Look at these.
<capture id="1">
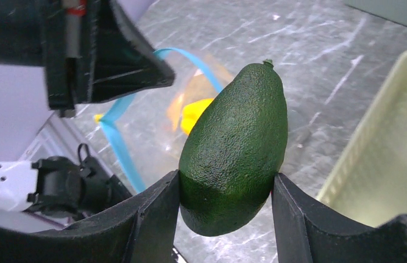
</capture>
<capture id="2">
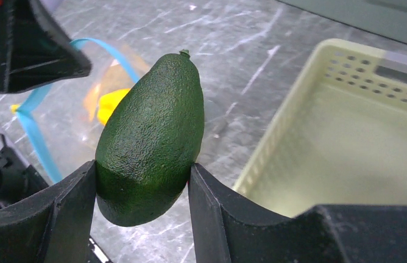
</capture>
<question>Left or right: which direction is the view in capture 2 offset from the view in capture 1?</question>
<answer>right</answer>
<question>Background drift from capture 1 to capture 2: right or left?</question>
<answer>left</answer>
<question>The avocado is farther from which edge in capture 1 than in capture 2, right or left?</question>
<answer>left</answer>
